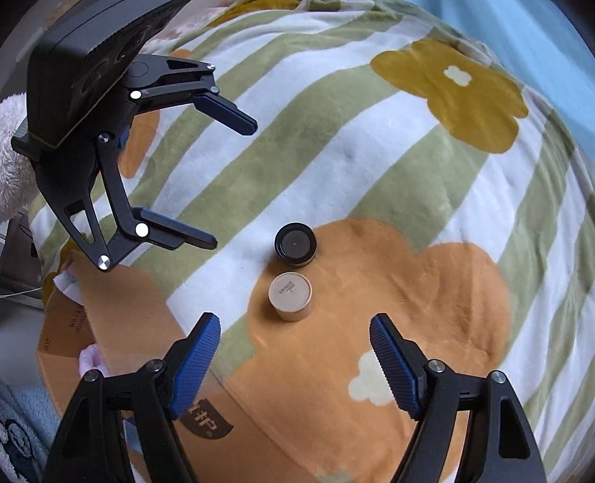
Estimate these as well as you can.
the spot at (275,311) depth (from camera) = 18.7 cm
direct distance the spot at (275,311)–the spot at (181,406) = 13.0 cm
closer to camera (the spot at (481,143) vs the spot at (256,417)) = the spot at (256,417)
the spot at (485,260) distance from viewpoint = 17.0 cm
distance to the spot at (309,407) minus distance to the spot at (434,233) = -3.4 cm
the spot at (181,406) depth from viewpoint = 5.9 cm
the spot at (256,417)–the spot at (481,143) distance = 36.9 cm
